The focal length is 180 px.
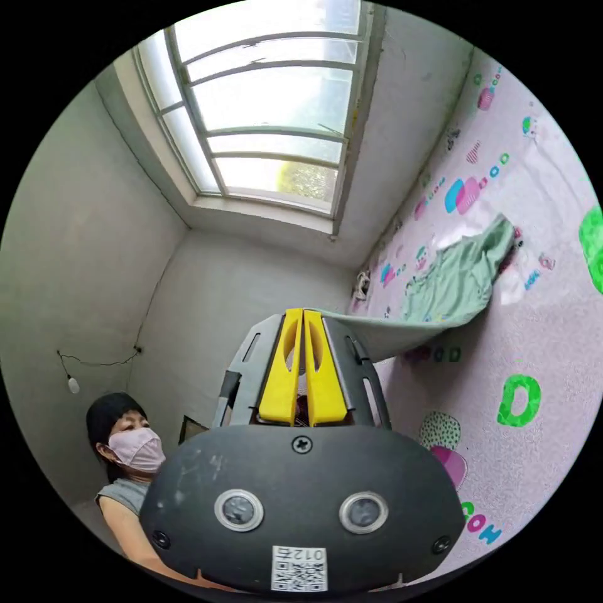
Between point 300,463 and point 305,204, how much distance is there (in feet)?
7.647

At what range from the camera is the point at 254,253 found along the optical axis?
242.1 cm

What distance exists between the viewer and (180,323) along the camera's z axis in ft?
7.019

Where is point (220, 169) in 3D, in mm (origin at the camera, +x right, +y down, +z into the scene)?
(-935, -1676, 1615)

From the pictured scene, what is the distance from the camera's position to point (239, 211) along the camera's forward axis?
6.349 feet

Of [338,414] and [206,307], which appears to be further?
[206,307]

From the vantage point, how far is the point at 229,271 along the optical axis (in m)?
2.338

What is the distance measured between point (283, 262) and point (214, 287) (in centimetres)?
101.9

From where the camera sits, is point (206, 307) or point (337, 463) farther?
point (206, 307)

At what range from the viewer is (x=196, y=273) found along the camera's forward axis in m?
2.297

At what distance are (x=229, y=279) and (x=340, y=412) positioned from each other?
249.2cm

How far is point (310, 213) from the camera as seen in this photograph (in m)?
1.990

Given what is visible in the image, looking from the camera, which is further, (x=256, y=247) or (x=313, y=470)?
(x=256, y=247)

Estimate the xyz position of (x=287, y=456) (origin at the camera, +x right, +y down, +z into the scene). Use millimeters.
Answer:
(-3, 43, 41)

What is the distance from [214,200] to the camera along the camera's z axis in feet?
6.410

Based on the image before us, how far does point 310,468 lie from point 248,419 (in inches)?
1.13

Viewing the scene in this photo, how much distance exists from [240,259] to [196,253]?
73.3cm

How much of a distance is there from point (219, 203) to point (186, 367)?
2.199 metres

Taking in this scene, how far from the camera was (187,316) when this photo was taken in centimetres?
216.0

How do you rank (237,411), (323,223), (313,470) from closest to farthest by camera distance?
1. (313,470)
2. (237,411)
3. (323,223)

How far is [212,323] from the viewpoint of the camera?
85.57 inches

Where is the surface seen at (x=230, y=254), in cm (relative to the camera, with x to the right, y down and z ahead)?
(-98.5, -79.1, 239.6)

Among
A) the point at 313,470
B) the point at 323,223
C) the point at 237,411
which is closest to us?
the point at 313,470
